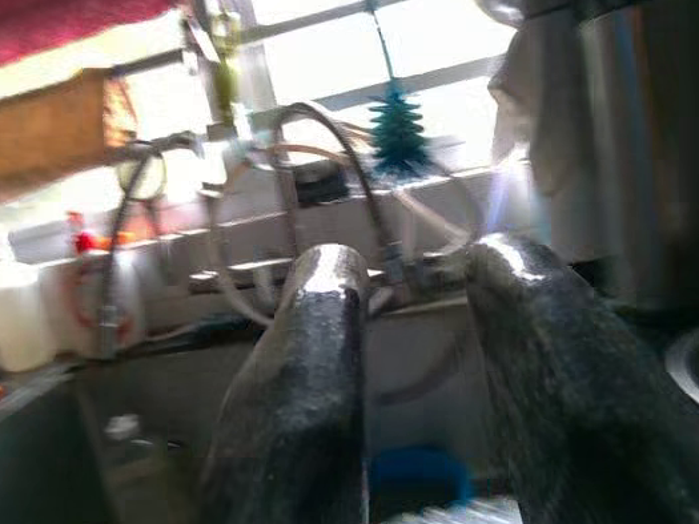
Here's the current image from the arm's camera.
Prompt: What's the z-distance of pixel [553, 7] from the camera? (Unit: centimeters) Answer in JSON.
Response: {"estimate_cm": 46.3}

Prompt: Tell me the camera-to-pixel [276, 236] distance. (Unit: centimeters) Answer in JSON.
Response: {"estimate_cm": 65.7}

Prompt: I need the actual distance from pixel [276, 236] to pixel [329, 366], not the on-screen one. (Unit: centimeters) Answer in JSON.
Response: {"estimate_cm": 60.4}

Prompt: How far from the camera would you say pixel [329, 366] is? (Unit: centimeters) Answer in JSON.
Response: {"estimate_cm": 6.1}

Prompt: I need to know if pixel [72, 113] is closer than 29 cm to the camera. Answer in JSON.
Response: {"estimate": false}

